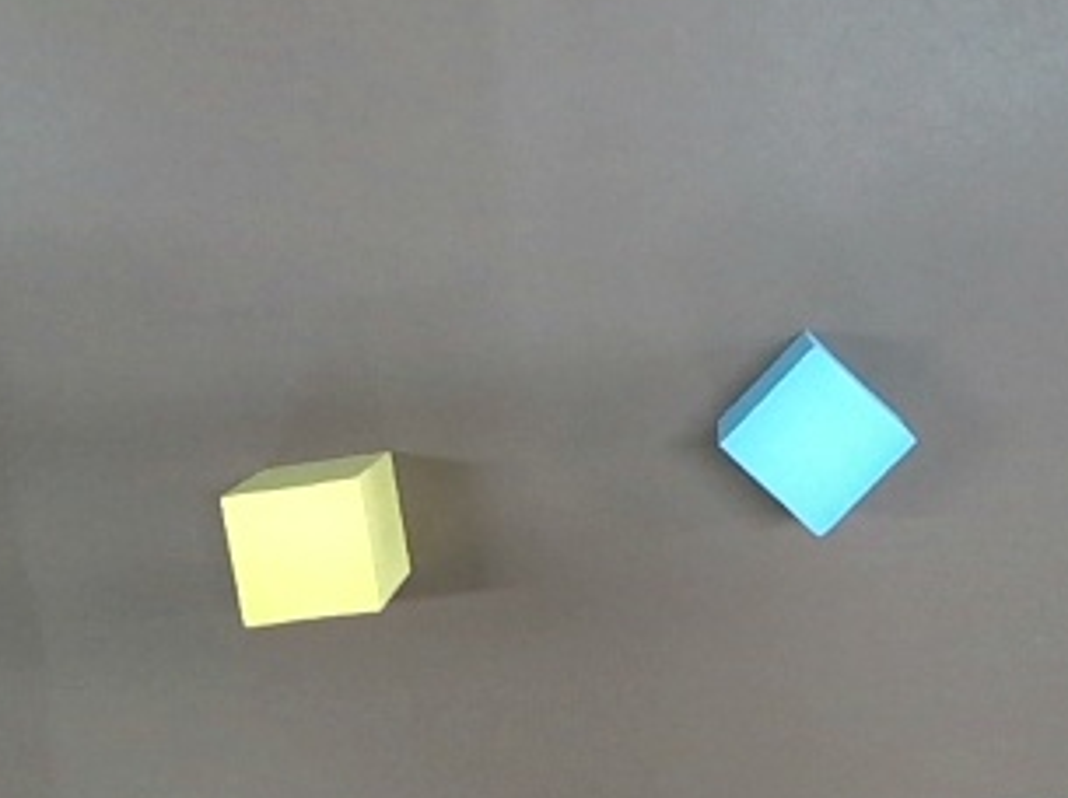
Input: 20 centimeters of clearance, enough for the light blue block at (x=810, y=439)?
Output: yes
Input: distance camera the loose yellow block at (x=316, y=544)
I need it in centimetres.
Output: 58.7 centimeters
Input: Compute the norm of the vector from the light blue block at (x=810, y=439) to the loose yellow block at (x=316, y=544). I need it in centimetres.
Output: 21.8 centimeters
